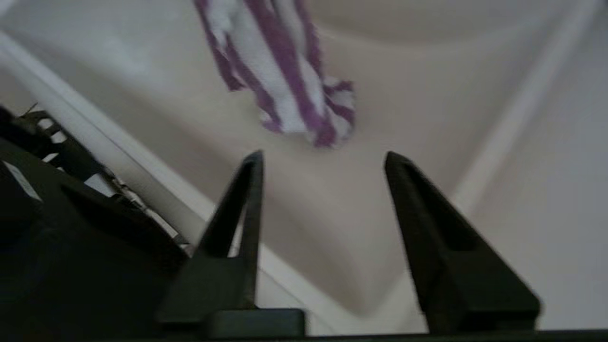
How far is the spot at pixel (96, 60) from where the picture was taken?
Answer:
0.460 m.
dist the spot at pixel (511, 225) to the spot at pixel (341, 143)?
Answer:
0.179 m.
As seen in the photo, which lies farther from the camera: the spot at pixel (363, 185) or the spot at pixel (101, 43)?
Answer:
The spot at pixel (101, 43).
